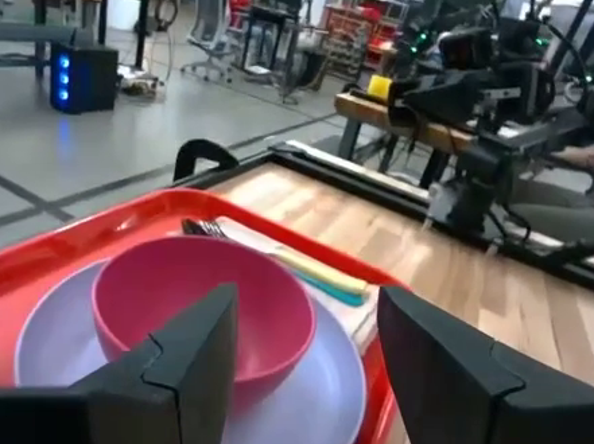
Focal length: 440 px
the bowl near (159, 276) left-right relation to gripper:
left
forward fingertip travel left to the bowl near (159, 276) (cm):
21
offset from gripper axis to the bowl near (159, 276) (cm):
left by 10 and down by 9
